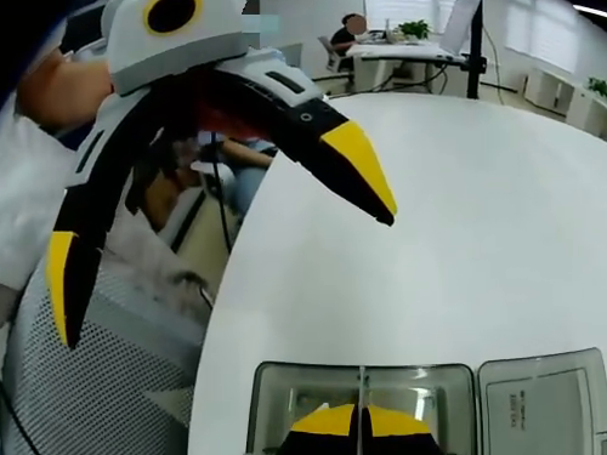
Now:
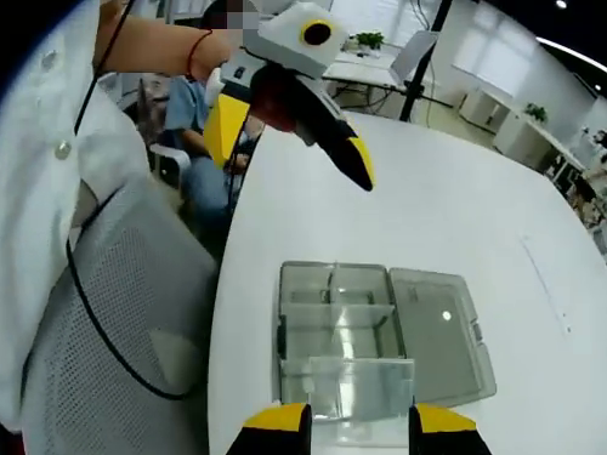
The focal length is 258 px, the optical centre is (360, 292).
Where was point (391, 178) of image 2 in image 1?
[472, 169]
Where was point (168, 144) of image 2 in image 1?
[208, 160]
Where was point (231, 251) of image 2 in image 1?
[222, 313]
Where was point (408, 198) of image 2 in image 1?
[501, 198]
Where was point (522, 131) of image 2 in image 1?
[591, 110]
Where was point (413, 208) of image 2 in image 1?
[511, 213]
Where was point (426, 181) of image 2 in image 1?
[520, 170]
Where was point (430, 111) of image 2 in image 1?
[495, 97]
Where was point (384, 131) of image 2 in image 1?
[451, 110]
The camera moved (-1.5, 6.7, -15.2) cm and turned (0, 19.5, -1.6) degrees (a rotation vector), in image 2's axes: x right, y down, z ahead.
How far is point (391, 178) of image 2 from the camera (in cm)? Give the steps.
Same point in image 1: (472, 169)
Lens distortion: too large to triangulate
Estimated depth ≈ 46.9 cm
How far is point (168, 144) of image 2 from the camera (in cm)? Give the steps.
Same point in image 1: (208, 160)
Lens distortion: too large to triangulate
Estimated depth ≈ 66.6 cm
